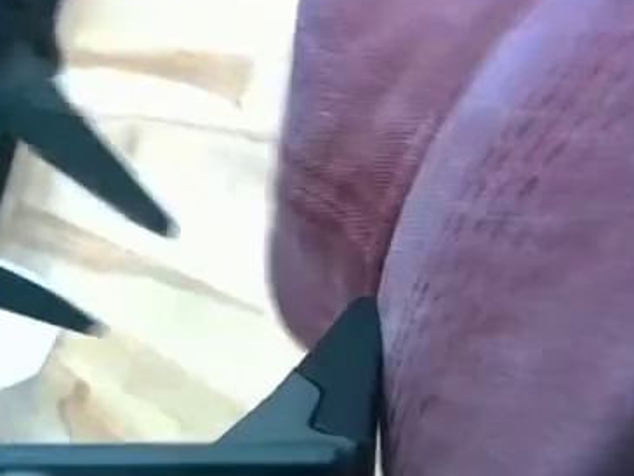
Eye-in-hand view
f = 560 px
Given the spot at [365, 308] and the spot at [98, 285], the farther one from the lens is the spot at [98, 285].
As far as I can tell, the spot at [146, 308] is 13.4 in from the camera.
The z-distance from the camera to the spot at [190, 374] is 12.0 in.
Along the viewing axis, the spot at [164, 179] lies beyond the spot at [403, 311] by 10.5 in.
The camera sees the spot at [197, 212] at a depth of 12.9 in.
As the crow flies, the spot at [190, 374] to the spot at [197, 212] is 3.5 in.
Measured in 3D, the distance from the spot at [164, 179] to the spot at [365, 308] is 11.1 in.
